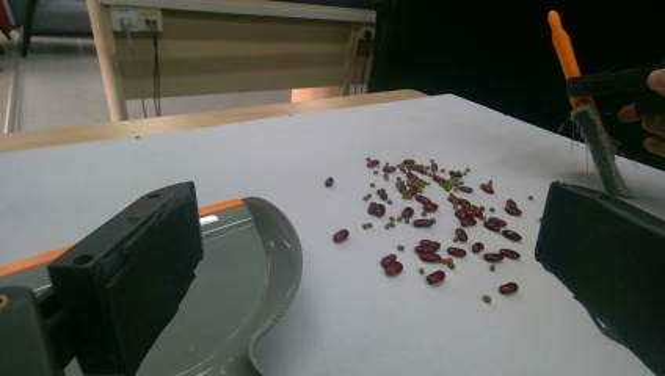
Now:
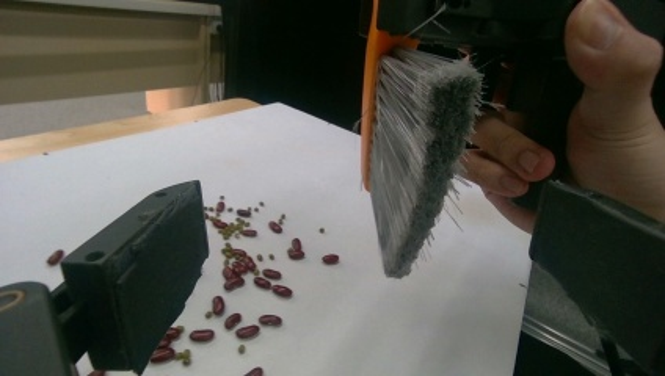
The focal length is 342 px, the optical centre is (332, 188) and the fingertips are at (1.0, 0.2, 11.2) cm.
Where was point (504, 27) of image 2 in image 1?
out of view
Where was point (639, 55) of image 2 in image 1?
out of view
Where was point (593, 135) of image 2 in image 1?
out of view
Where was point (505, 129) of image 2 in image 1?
out of view
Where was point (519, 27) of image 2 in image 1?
out of view
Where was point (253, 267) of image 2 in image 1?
[479, 213]
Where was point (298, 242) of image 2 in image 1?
[513, 202]
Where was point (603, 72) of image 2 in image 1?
out of view
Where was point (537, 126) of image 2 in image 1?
out of view
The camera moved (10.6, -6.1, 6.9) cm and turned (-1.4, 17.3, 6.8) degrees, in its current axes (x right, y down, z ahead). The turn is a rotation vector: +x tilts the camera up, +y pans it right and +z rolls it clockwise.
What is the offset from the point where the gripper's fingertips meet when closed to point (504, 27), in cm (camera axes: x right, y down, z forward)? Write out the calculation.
In image 1: out of view, so can't triangulate
Depth by eye ≈ 12.7 cm
Right of the camera = (x − centre x) × depth ÷ focal length = (504 − 332) × 12.7 ÷ 342 = 6.4 cm
Down from the camera = (y − centre y) × depth ÷ focal length = (27 − 188) × 12.7 ÷ 342 = -6.0 cm
From the fingertips = (right, down, depth) − fingertips = (6.4, -6.0, 12.7) − (1.0, 0.2, 11.2) = (5.4, -6.2, 1.5) cm
Between the fingers? no
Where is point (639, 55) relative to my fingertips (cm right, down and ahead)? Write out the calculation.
In image 1: out of view, so can't triangulate
Depth by eye ≈ 11.8 cm
Right of the camera = (x − centre x) × depth ÷ focal length = (639 − 332) × 11.8 ÷ 342 = 10.6 cm
Down from the camera = (y − centre y) × depth ÷ focal length = (55 − 188) × 11.8 ÷ 342 = -4.6 cm
From the fingertips = (right, down, depth) − fingertips = (10.6, -4.6, 11.8) − (1.0, 0.2, 11.2) = (9.6, -4.8, 0.6) cm
Between the fingers? no
